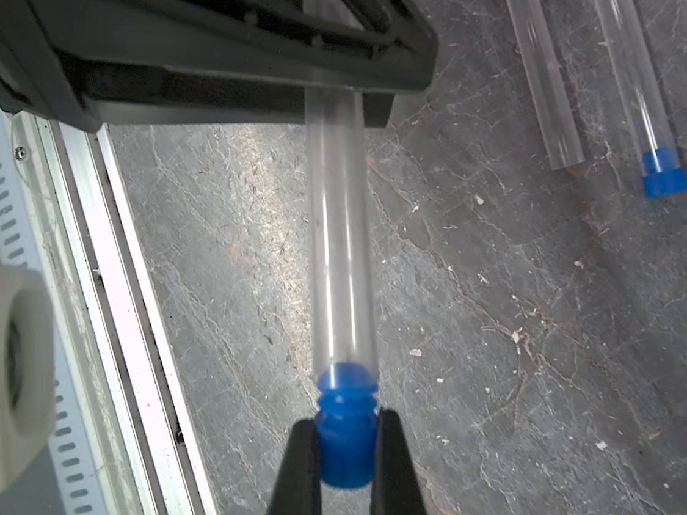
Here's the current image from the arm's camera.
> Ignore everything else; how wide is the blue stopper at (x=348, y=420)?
approx. 0.5 inches
